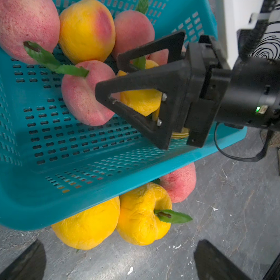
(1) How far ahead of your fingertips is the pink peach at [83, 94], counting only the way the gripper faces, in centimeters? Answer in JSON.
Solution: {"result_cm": 13.8}
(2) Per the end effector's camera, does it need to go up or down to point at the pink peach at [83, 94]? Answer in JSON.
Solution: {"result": "up"}
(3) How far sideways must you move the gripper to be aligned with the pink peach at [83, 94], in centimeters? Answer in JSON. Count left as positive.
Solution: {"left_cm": 3.9}
